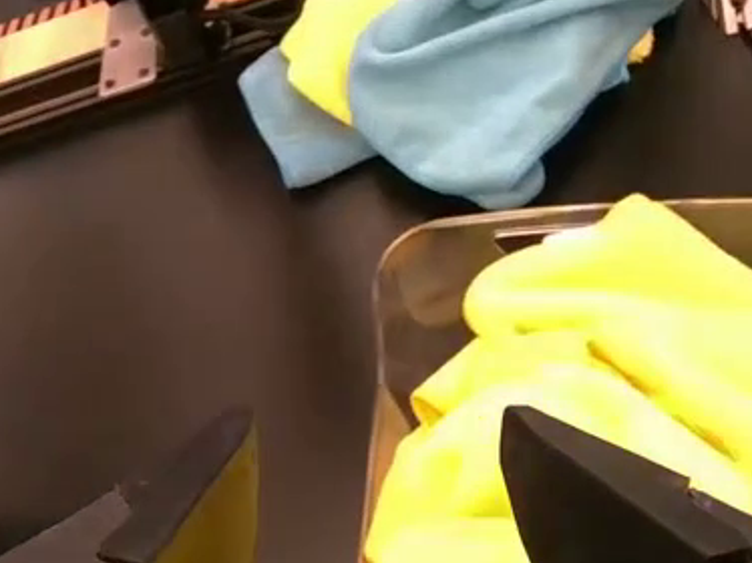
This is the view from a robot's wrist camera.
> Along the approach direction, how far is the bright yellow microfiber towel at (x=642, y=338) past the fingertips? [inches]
4.2
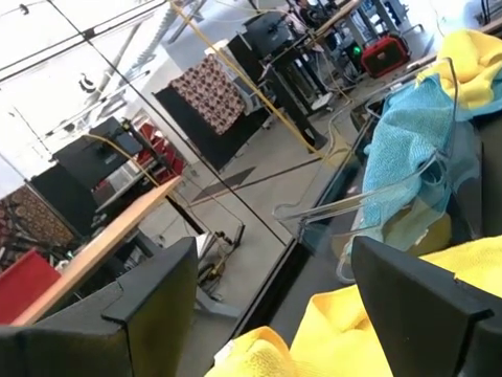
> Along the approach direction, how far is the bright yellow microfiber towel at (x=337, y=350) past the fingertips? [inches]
3.9
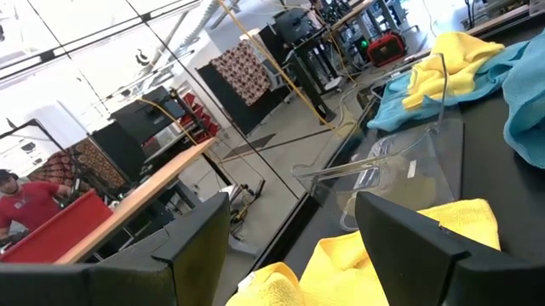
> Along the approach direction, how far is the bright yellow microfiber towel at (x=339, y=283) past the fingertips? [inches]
4.0
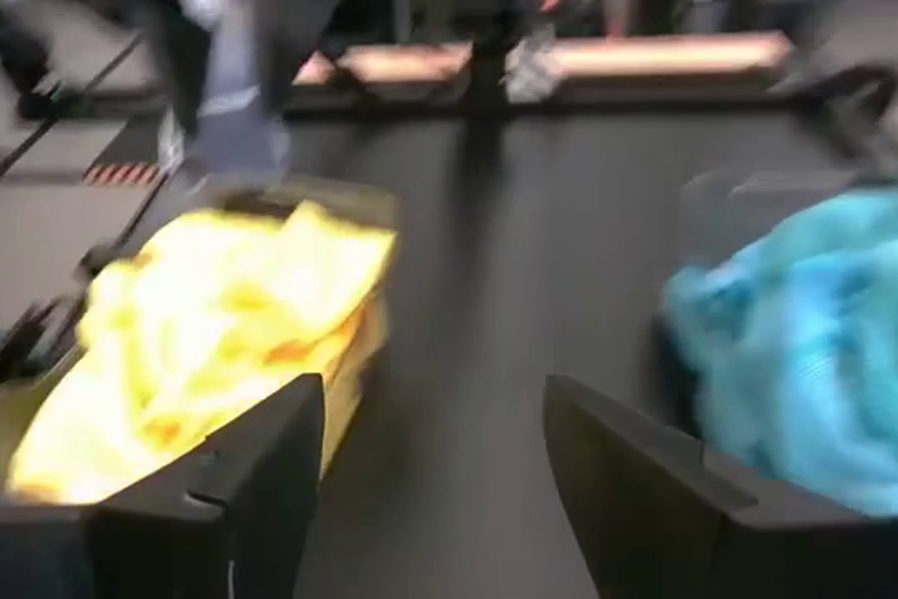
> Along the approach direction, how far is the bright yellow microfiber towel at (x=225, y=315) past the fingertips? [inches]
6.8
